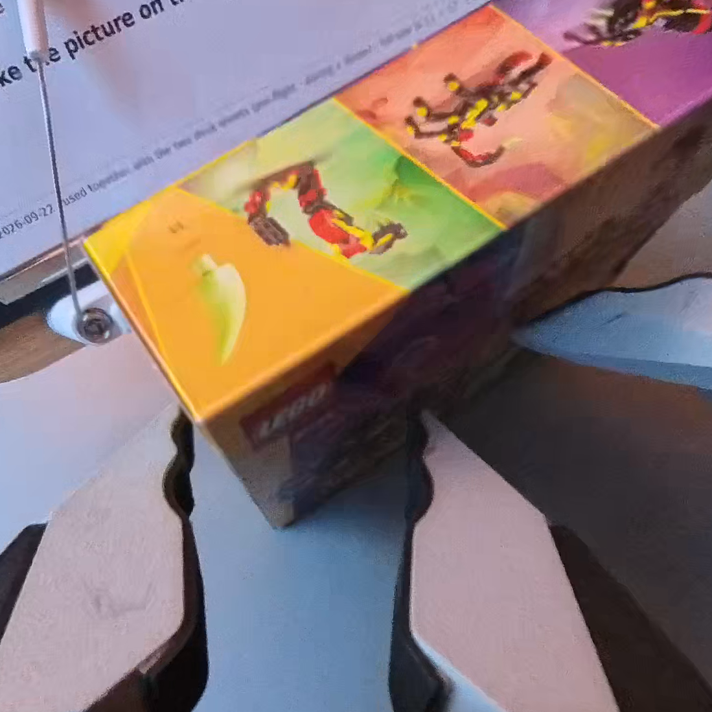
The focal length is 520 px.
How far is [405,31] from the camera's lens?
0.203m

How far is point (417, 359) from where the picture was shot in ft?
0.422

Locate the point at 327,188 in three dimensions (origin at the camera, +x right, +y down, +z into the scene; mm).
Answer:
(-6, -29, 105)

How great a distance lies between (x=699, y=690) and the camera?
63mm

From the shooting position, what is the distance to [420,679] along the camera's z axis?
65 millimetres

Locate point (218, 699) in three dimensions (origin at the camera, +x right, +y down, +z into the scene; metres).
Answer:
(-0.053, 0.131, 0.173)

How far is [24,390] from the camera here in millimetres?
238

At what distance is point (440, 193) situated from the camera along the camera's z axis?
0.343ft

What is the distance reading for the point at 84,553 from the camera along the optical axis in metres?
0.076

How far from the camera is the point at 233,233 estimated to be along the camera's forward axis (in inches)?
3.95

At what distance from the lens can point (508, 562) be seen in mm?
82

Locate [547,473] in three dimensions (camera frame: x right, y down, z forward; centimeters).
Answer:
(7.8, 5.1, 22.0)
